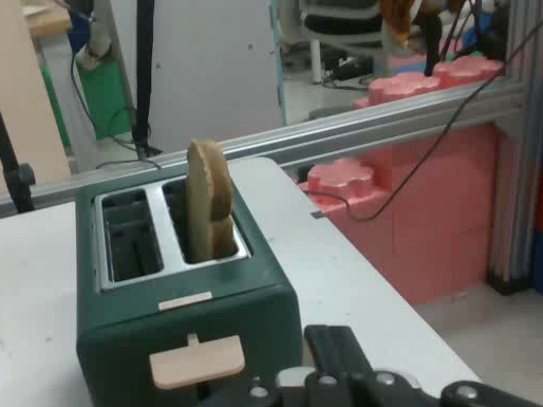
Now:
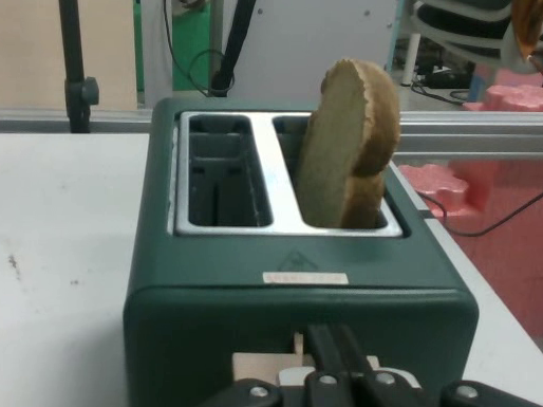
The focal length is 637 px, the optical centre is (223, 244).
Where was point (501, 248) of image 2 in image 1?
[417, 217]
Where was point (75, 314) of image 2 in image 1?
[53, 363]
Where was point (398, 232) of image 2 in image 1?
[246, 253]
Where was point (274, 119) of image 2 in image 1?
[162, 186]
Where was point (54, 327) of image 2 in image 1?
[39, 377]
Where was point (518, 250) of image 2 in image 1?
[431, 214]
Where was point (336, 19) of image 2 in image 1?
[225, 57]
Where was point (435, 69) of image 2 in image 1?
[341, 62]
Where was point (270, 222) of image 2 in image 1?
[163, 267]
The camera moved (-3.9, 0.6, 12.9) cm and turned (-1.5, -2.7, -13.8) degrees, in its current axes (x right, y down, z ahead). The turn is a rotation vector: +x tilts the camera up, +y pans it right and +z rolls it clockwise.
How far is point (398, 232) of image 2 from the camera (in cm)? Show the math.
Match in image 1: (246, 253)
Lens distortion: small
Corrected for the turn = (246, 253) rotated by (1.5, 2.7, 13.8) degrees = (275, 245)
Parallax in x = 275 − 398 = -123 px
Pixels from centre = 275 − 223 = 52 px
Depth = (focal length × move right − pixels from centre × move ahead) ÷ parallax = (637 × (-3.9) − 52 × 12.9) ÷ (-123) = (-2484.3 − 670.8) ÷ (-123) = -3155.1 ÷ (-123) = 25.7 cm
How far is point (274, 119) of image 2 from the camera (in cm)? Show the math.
Match in image 1: (162, 186)
Lens distortion: small
Corrected for the turn = (162, 186) rotated by (1.5, 2.7, 13.8) degrees = (209, 160)
Parallax in x = 209 − 274 = -65 px
Pixels from centre = 209 − 223 = -14 px
Depth = (focal length × move right − pixels from centre × move ahead) ÷ parallax = (637 × (-3.9) − (-14) × 12.9) ÷ (-65) = (-2484.3 − (-180.6)) ÷ (-65) = -2303.7 ÷ (-65) = 35.4 cm
